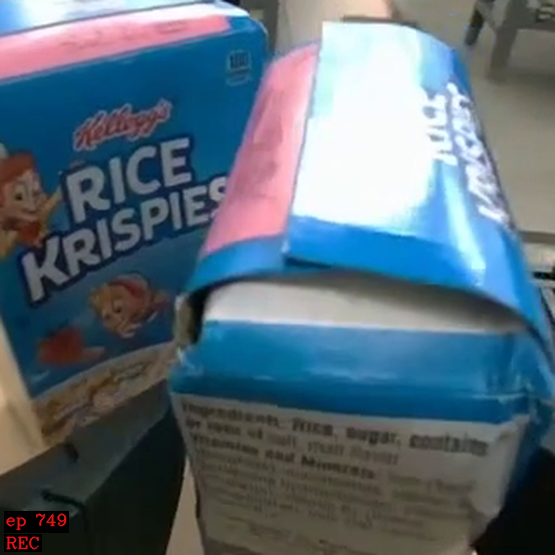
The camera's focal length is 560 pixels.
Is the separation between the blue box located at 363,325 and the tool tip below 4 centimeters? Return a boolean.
false
